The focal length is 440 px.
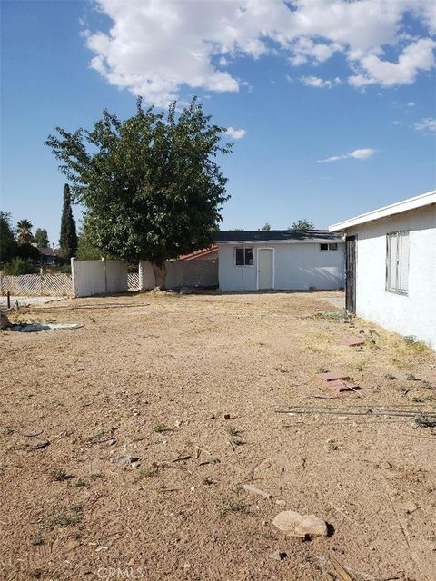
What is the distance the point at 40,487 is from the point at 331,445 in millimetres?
2421

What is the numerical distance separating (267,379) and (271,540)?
3.44 metres

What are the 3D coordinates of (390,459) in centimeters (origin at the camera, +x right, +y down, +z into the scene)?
(142, 140, 365)

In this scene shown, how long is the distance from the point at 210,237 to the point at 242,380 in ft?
54.5

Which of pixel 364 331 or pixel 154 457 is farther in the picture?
pixel 364 331

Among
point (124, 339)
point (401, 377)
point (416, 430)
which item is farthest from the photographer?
point (124, 339)

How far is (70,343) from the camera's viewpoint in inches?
349

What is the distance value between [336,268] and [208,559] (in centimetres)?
2171

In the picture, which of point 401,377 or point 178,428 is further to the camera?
point 401,377

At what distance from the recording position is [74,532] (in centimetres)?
271

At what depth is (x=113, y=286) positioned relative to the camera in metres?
23.6

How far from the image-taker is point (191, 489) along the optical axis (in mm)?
3221

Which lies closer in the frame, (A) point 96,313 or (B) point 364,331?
(B) point 364,331

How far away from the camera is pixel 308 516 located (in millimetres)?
2836

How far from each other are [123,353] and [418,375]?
4.79 metres

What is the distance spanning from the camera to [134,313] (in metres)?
14.0

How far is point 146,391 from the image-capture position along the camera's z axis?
5.54 metres

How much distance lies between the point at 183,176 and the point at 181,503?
18.3m

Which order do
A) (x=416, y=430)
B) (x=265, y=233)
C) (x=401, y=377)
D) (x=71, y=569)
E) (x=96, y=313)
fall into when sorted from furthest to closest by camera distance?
(x=265, y=233)
(x=96, y=313)
(x=401, y=377)
(x=416, y=430)
(x=71, y=569)

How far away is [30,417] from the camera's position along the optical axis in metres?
4.69

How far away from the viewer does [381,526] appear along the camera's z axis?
9.09 feet

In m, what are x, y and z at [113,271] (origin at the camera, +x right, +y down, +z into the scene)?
(-5.58, -0.99, 23.50)

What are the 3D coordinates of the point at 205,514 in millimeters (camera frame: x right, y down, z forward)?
(-81, 1472, 2904)
